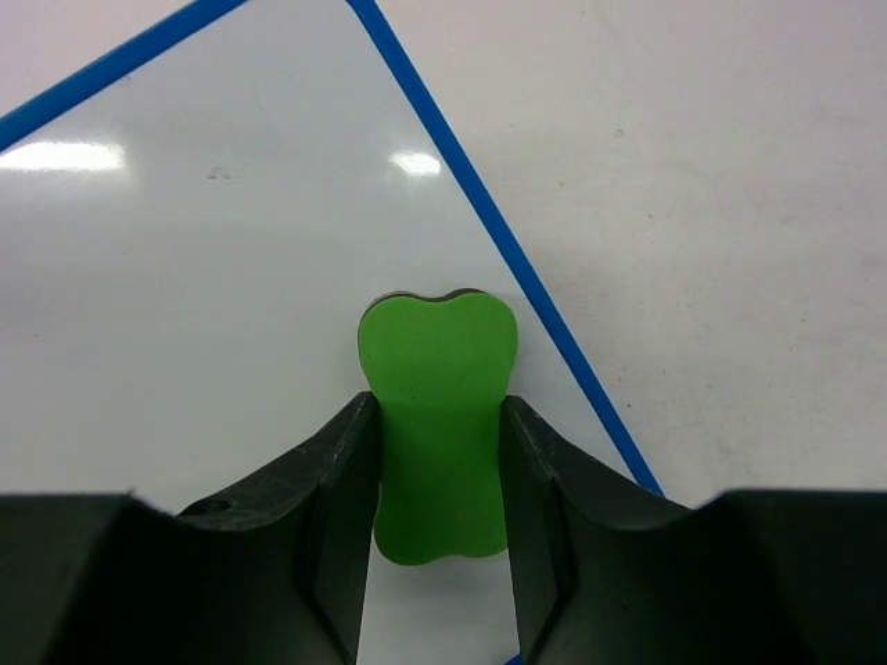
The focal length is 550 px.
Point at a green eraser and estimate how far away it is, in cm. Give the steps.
Pixel: (438, 356)
Edges: (436, 300), (450, 554)
Apparent size = sqrt((450 - 436)**2 + (554 - 300)**2) = 254 px
Physical size ~ 6.6 cm
Distance from the camera = focal length * physical size / apparent size = 550 * 6.6 / 254 = 14.3 cm
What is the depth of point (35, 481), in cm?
14.0
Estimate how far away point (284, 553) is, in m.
0.062
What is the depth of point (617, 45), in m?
0.274
